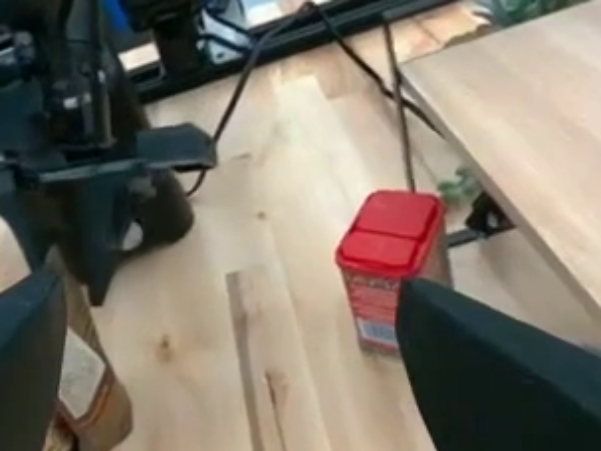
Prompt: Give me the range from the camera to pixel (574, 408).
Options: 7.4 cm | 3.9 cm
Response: 7.4 cm

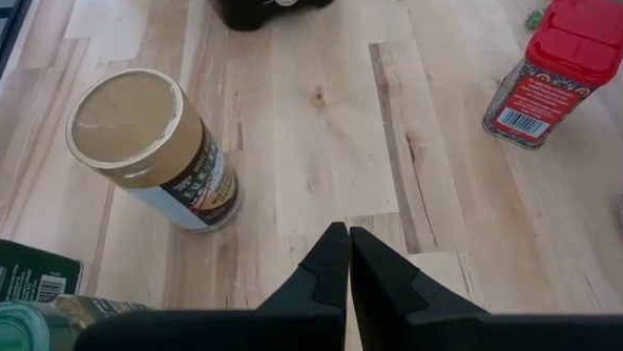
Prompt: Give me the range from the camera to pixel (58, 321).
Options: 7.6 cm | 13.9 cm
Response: 13.9 cm

